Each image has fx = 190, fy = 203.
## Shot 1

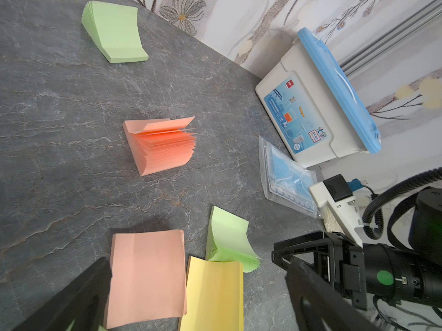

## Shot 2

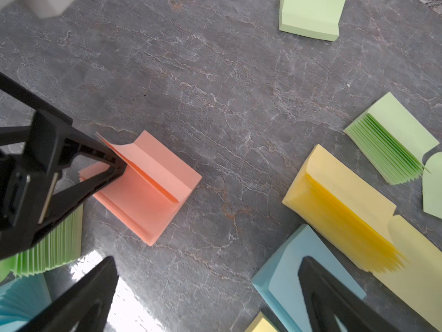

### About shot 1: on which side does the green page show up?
left

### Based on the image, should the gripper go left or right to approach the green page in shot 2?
right

